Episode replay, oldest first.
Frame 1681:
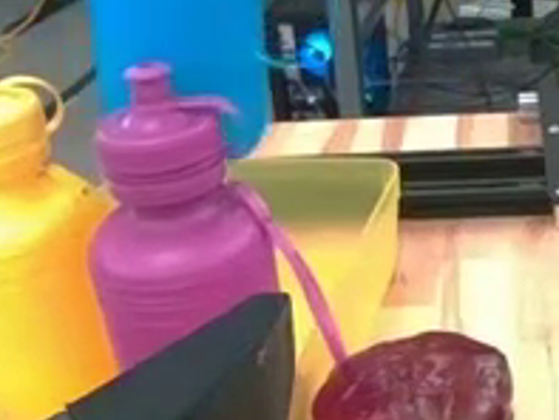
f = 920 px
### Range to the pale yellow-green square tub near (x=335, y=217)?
61.5 centimeters

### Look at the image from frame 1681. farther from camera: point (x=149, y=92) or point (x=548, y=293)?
point (x=548, y=293)

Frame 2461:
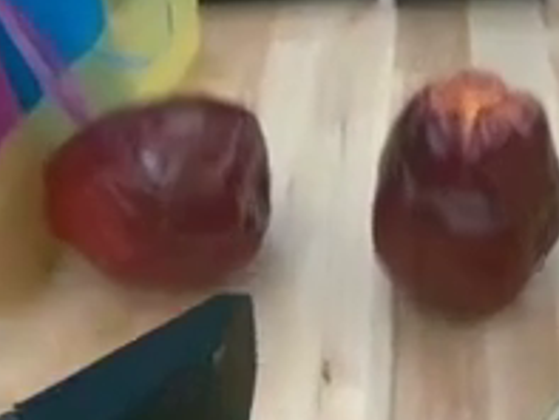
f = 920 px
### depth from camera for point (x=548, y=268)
35.9 centimeters

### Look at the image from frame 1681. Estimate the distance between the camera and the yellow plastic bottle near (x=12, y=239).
40.4 centimeters

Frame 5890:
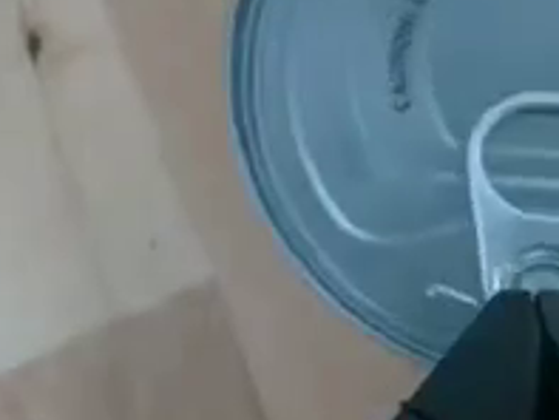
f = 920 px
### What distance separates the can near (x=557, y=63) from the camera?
13.3 centimeters

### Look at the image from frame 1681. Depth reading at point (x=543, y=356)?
48.1 centimeters

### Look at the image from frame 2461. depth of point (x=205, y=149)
35.8 centimeters

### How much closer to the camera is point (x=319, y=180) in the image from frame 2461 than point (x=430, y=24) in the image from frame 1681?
234.4 centimeters

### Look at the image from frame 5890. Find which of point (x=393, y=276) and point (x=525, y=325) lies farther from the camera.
point (x=393, y=276)

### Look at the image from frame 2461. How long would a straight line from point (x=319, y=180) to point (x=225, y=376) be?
34.2 centimeters

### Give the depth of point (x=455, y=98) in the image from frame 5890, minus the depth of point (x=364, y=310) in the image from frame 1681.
-38.7 centimeters

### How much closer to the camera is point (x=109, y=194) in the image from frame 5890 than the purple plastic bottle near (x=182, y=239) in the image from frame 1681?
21.0 centimeters

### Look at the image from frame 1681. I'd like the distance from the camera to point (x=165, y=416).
7.7 centimeters

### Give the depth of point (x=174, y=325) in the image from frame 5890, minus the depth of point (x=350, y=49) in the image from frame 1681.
-181.2 centimeters

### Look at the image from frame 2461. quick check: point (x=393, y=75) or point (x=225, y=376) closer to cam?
point (x=225, y=376)

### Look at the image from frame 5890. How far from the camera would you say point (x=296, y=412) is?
14.4 centimeters

